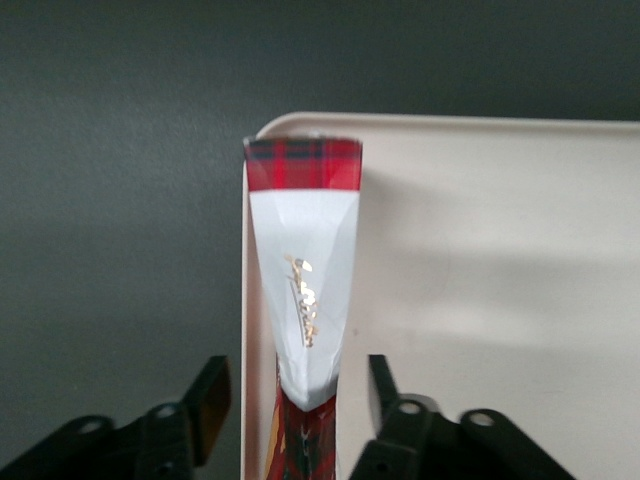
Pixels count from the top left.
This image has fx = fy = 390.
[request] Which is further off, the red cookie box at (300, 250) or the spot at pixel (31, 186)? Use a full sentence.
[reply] Of the red cookie box at (300, 250) and the spot at pixel (31, 186), the more distant from the viewpoint is the spot at pixel (31, 186).
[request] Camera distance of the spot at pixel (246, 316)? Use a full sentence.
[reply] From where the picture was taken, the spot at pixel (246, 316) is about 235 millimetres away.
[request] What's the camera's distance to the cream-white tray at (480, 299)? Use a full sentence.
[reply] The cream-white tray at (480, 299) appears at a camera distance of 236 millimetres.
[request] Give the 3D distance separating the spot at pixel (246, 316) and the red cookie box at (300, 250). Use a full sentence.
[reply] The distance separating the spot at pixel (246, 316) and the red cookie box at (300, 250) is roughly 107 millimetres.
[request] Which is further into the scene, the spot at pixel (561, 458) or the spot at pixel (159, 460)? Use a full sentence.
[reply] Of the pair the spot at pixel (561, 458) and the spot at pixel (159, 460), the one farther out is the spot at pixel (561, 458).
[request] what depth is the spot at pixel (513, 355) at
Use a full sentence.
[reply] In camera coordinates, the spot at pixel (513, 355) has a depth of 239 millimetres.
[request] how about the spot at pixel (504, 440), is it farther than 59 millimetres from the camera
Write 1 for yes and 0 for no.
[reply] 1
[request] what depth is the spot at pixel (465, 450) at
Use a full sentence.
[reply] Measured from the camera, the spot at pixel (465, 450) is 100 millimetres away.
